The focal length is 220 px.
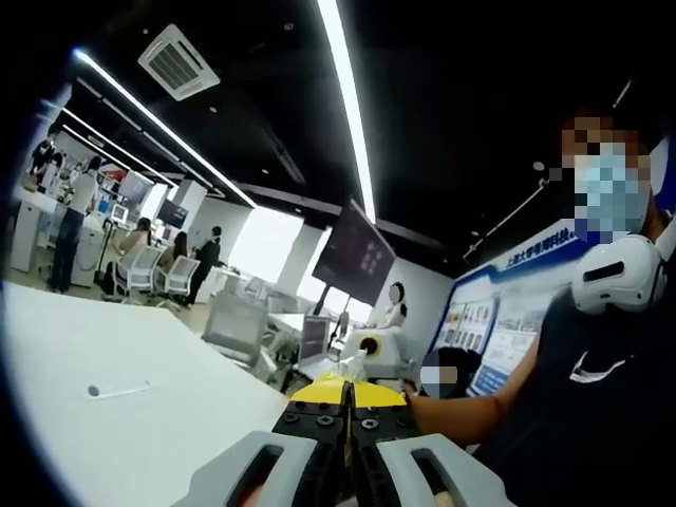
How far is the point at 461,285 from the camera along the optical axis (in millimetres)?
3920

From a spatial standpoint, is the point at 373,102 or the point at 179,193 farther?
the point at 179,193

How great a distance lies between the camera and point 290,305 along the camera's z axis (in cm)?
411.7

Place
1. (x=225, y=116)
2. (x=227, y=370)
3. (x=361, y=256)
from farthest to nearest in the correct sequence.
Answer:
(x=225, y=116) > (x=361, y=256) > (x=227, y=370)

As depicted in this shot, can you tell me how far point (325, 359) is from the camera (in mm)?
1191

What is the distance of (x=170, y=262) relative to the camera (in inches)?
87.87

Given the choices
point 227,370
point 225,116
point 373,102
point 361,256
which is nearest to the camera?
point 227,370

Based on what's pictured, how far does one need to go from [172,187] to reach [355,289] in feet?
23.42

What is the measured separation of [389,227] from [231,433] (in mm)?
3709

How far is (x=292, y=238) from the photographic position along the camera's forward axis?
16.962ft

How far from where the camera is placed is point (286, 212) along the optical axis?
5.30 meters

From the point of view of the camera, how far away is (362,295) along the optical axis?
1155mm

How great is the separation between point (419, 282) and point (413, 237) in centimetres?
128.2

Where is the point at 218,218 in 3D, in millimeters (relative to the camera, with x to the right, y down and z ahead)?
(-3618, -1580, 5250)

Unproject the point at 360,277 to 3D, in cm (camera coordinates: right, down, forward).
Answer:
(5.4, 0.9, 108.1)

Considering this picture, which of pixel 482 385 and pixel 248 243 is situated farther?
pixel 248 243

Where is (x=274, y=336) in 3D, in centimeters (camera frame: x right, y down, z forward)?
(-83.4, 67.4, 231.5)

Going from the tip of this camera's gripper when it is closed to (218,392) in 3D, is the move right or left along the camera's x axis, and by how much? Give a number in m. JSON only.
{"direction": "left", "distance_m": 0.452}

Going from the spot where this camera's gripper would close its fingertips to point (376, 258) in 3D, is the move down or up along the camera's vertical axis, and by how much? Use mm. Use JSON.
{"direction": "up", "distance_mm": 139}

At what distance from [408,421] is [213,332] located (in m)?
1.66

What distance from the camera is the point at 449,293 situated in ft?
14.60

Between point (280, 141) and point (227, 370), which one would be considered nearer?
point (227, 370)

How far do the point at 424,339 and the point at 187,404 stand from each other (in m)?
4.37

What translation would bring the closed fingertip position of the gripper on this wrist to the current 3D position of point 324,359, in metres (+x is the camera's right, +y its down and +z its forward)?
(-0.135, 0.419, 1.060)

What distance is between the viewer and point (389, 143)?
2.13m

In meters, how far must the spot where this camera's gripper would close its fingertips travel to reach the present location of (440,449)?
0.08

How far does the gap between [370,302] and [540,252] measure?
1.84 metres
